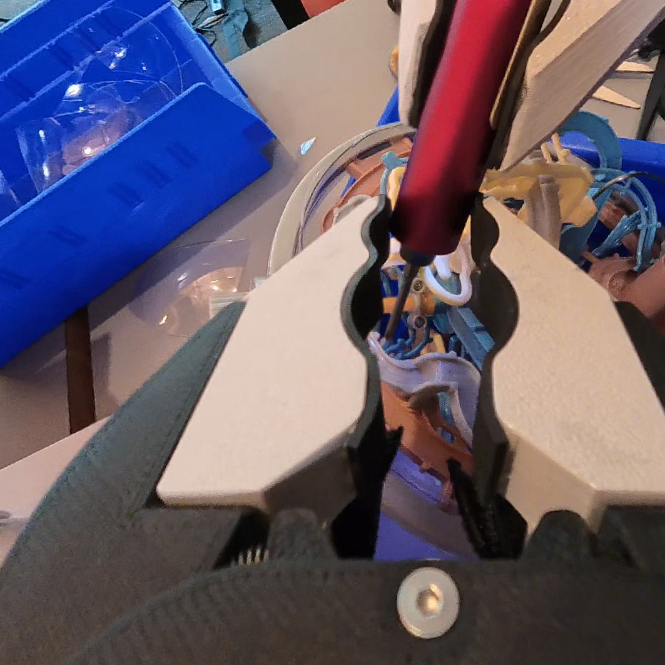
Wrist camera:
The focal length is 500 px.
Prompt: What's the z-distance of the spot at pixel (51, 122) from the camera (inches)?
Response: 17.0

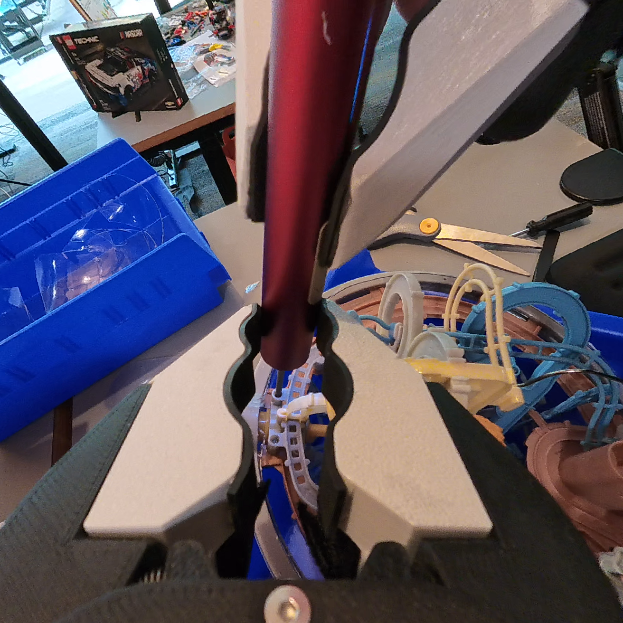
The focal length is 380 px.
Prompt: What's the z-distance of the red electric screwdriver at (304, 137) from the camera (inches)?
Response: 3.3

